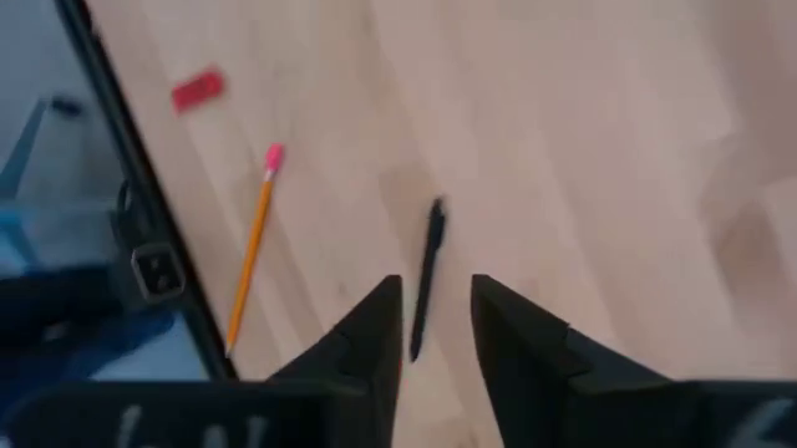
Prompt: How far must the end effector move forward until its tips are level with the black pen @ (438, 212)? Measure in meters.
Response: 0.229 m

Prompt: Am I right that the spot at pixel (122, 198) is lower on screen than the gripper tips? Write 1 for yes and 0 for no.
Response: 0

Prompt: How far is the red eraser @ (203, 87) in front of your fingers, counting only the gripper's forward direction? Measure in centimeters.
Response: 27.9 cm

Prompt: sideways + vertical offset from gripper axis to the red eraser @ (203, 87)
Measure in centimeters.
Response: 18.4 cm to the left; 4.3 cm up

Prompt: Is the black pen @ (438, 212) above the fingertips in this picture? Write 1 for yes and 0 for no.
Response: 1

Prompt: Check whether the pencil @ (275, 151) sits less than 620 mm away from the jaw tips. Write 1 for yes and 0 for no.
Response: 1

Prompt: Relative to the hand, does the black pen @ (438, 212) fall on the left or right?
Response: Right

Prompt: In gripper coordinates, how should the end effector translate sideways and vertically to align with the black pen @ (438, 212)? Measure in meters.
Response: 0.024 m to the right; 0.057 m down

